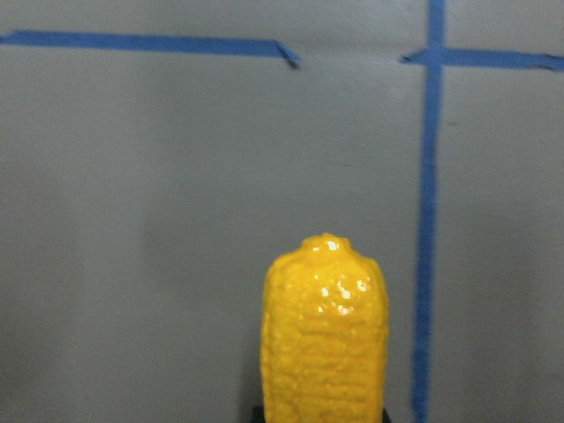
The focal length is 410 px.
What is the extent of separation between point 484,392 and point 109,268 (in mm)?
252

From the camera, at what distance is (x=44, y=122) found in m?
0.27

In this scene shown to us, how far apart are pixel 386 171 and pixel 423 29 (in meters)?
0.09

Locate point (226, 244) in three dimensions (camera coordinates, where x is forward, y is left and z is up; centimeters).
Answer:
(26.2, 3.7, -2.2)

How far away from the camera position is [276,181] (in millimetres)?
261

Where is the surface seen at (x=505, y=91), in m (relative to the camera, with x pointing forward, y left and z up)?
(0.255, -0.139, 0.075)

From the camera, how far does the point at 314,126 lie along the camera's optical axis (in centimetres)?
26.0

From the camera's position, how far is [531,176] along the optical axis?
0.25 metres

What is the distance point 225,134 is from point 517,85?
0.19 meters

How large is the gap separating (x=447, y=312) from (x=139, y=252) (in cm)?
20.0

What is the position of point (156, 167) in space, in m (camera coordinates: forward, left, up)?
(0.265, 0.082, 0.027)

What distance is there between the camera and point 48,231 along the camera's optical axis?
26.9 cm

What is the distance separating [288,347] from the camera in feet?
0.39

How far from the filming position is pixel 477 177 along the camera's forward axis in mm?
255

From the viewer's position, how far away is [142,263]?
26.5cm

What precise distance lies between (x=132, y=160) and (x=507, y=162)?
0.781ft

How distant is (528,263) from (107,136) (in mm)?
280

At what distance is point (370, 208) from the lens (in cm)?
25.8
